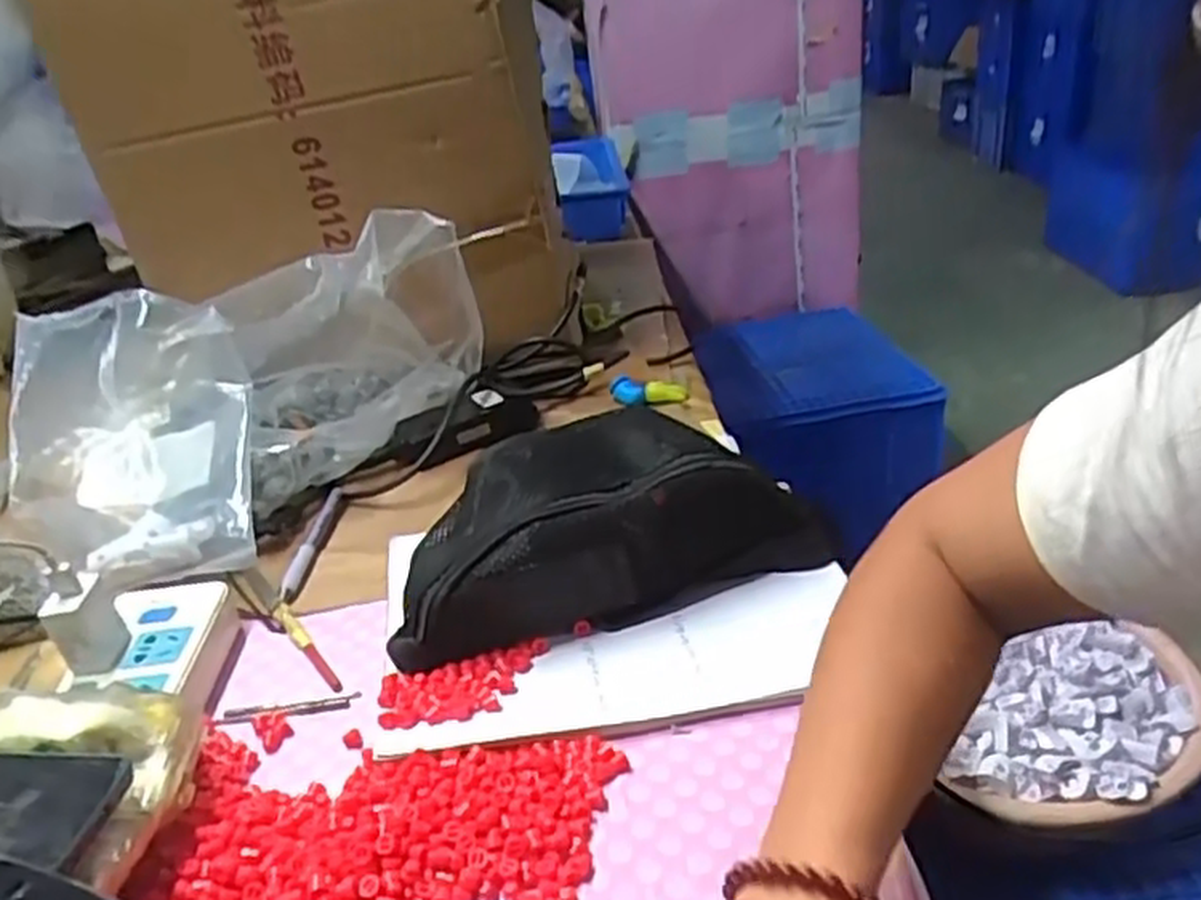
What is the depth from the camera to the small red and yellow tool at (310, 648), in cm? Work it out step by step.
Edges: (276, 605), (342, 691)
Actual span across the line of sight ≈ 6.7 cm
Span in the image = √((342 − 276)² + (691 − 605)²) = 108 px
Focal length ≈ 940 px
Depth = focal length × actual span ÷ span in the image = 940 × 6.7 ÷ 108 = 58.3 cm
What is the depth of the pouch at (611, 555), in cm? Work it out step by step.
Edges: (386, 644), (824, 525)
Actual span across the line of sight ≈ 29.0 cm
Span in the image = √((824 − 386)² + (644 − 525)²) = 454 px
Depth = focal length × actual span ÷ span in the image = 940 × 29.0 ÷ 454 = 60.0 cm
